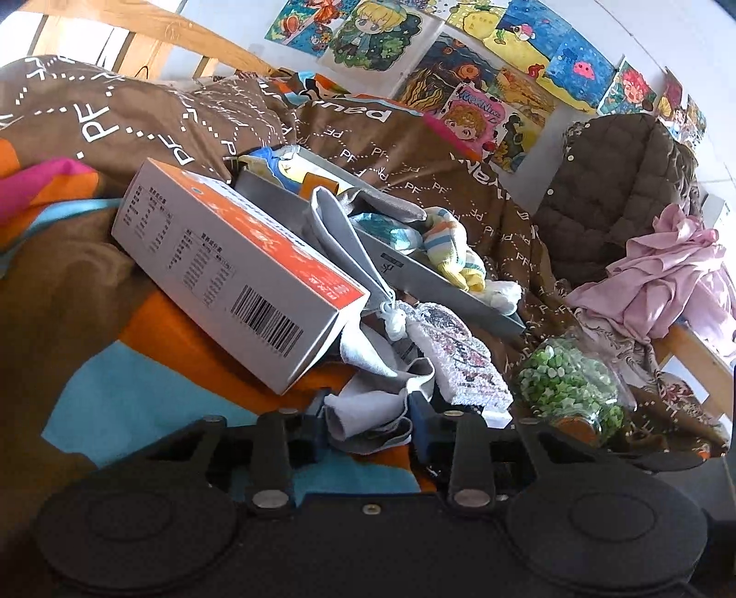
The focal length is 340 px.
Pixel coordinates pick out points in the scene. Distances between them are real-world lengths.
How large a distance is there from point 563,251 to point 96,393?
1.00 meters

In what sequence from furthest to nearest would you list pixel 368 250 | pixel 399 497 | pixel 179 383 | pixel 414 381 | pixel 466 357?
pixel 368 250, pixel 466 357, pixel 414 381, pixel 179 383, pixel 399 497

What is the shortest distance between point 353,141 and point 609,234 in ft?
2.23

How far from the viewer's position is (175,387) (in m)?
0.11

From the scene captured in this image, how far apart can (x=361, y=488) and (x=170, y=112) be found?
29.0 centimetres

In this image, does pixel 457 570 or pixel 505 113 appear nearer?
pixel 457 570

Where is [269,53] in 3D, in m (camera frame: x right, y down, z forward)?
(-0.387, -0.993, 0.964)

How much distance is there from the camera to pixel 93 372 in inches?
3.33

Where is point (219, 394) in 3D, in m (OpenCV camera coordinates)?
(-0.058, 0.029, 0.119)

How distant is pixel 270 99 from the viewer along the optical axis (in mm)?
640

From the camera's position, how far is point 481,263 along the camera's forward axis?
40.4 centimetres

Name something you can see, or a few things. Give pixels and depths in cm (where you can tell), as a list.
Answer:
- brown jacket (612, 193): 75.4 cm
- white-grey sock (368, 410)
- orange-and-white box (239, 276): 12.9 cm

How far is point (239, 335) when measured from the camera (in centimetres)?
13.3

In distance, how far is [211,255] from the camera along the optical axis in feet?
0.43

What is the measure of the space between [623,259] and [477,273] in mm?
563

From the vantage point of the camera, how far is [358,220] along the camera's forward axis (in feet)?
1.17

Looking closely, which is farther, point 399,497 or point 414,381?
point 414,381

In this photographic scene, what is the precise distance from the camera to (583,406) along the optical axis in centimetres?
28.0
